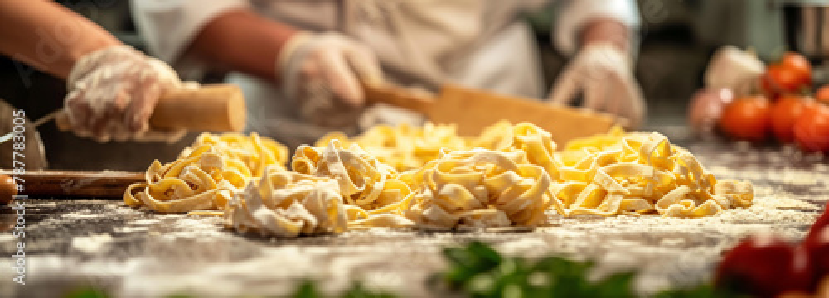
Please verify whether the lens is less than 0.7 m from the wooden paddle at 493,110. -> nope
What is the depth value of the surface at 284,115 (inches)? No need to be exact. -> I'd estimate 63 in.
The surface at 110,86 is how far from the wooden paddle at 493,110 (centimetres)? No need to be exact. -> I'd say 44 cm.
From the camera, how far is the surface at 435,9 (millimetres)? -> About 1564 mm from the camera.
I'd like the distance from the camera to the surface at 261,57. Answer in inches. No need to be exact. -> Depth: 57 in.
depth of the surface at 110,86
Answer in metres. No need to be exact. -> Maybe 0.98 m.
